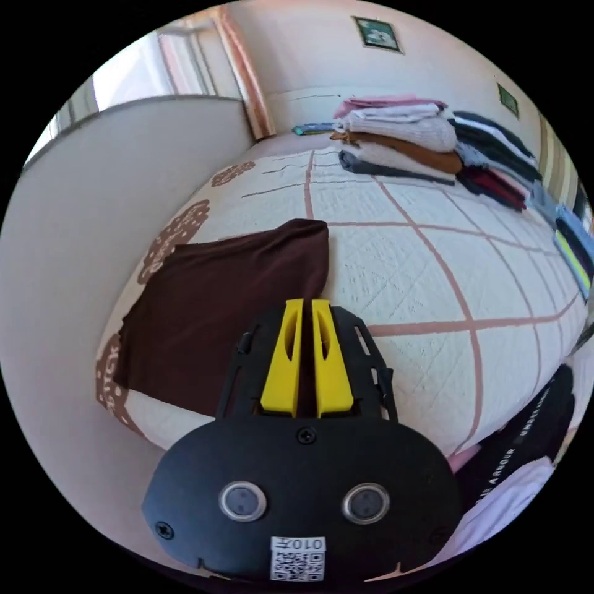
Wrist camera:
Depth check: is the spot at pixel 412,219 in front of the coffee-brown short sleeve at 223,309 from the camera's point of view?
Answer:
no
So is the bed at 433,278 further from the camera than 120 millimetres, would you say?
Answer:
yes
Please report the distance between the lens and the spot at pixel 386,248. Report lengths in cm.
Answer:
around 25.0 centimetres
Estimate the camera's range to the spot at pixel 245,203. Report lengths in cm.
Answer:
around 41.4 centimetres
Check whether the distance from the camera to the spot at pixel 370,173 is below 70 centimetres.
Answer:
yes
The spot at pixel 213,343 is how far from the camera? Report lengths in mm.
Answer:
around 211 millimetres
